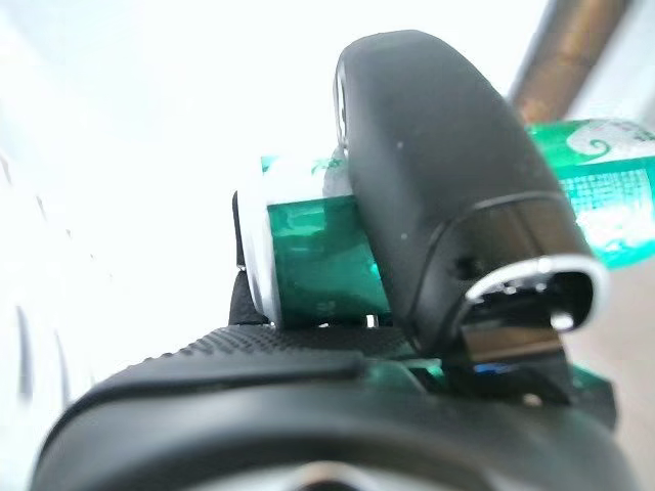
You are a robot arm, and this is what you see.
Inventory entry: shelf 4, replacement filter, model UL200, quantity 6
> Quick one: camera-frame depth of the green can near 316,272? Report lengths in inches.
Around 2.8 inches.
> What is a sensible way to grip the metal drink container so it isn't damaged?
Gently, without squeezing hard
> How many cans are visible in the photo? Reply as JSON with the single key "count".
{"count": 1}
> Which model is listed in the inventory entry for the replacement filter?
UL200
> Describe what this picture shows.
A green and white can lies on its side against black gripper parts, with a bright, washed-out background and a blurry brown bar at the upper right.
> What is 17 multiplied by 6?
102
